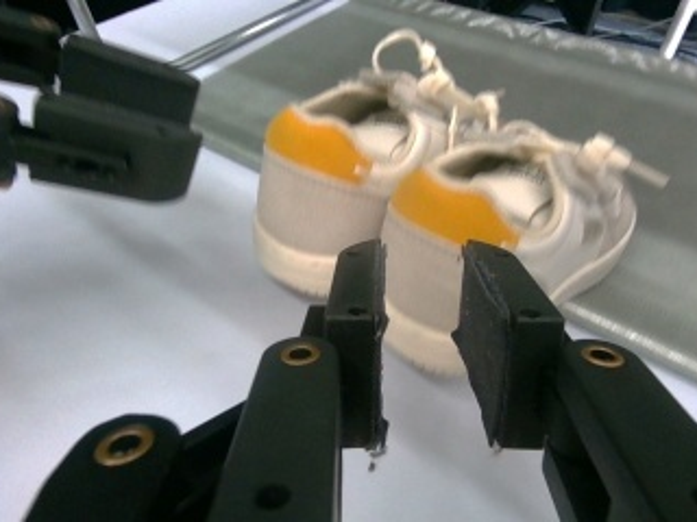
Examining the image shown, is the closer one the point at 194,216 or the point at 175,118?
the point at 175,118

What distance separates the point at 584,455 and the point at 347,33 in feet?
1.32

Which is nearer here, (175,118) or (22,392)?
(175,118)

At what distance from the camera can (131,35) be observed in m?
0.42

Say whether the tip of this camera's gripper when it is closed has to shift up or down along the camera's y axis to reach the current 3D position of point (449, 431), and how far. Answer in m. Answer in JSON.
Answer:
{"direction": "down", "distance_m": 0.058}

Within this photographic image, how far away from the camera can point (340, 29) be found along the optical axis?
16.04 inches

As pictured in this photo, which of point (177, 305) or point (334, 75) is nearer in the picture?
point (177, 305)

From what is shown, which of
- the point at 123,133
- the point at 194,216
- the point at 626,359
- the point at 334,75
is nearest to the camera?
the point at 626,359

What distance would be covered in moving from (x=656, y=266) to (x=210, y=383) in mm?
211

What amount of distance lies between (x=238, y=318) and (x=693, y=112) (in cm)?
31.9

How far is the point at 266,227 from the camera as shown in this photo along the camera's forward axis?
0.19m

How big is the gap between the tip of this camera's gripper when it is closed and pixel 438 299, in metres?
0.04

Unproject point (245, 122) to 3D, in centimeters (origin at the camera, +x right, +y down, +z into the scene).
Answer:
(-6.7, -9.1, 31.5)

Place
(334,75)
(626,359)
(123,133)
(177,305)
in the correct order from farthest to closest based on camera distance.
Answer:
(334,75), (177,305), (123,133), (626,359)

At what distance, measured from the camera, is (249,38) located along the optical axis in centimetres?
40.6

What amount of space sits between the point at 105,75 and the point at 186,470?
0.14 m

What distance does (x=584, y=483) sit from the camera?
66mm

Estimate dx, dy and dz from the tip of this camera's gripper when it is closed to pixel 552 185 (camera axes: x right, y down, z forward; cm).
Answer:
(5.7, -3.3, 5.1)

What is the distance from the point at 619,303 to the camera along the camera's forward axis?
8.07 inches

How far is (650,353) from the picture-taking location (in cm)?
18.7

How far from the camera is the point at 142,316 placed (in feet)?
0.72

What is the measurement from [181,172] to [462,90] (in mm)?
252

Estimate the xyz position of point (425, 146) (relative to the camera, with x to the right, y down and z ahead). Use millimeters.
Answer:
(29, -43, 177)

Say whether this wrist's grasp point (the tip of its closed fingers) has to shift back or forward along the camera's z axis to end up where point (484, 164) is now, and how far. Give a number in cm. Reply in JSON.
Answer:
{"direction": "forward", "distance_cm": 5.9}

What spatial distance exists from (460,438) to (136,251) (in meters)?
0.18

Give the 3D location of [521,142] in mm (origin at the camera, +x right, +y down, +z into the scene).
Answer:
(63, -43, 169)

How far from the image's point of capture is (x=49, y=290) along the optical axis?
231 millimetres
